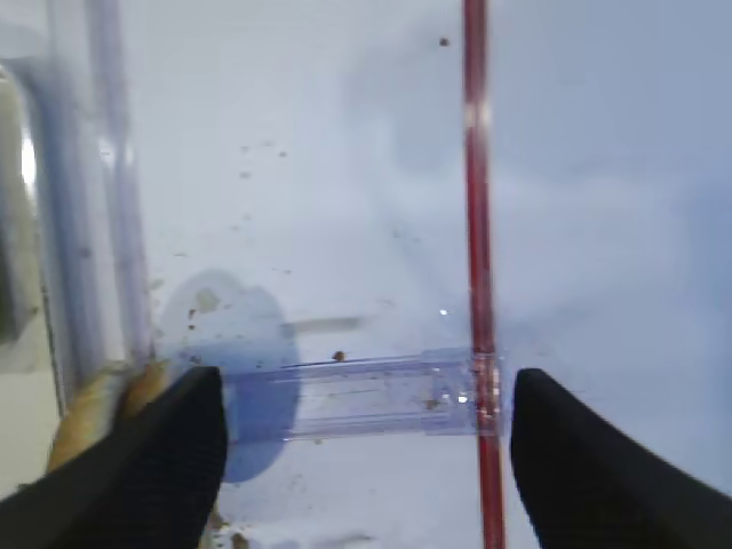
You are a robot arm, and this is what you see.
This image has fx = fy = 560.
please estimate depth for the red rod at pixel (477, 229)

Maybe 25.9 cm.

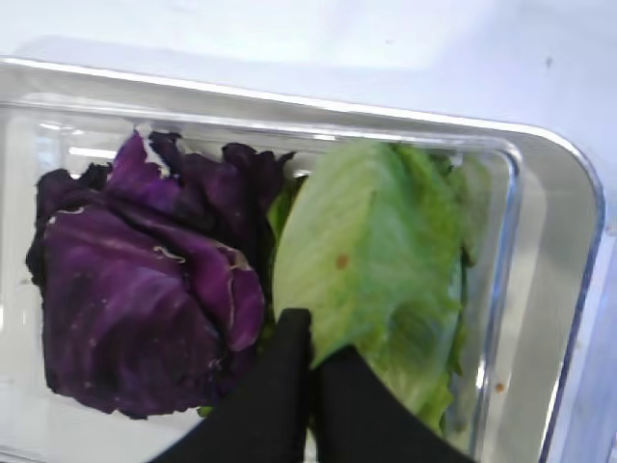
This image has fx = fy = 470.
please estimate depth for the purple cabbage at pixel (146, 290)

Maybe 16.2 cm.

